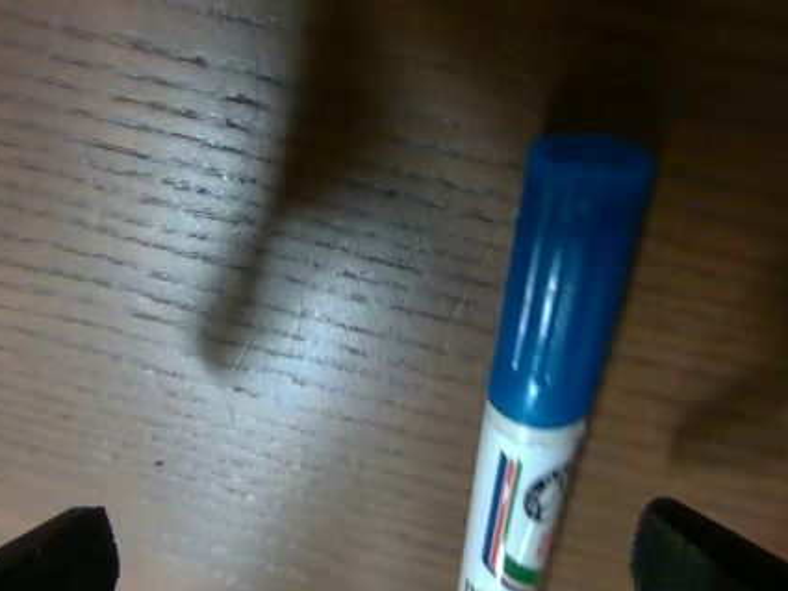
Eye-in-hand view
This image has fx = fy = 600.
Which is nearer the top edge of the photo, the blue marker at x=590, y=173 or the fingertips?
the blue marker at x=590, y=173
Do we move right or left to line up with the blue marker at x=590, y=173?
right
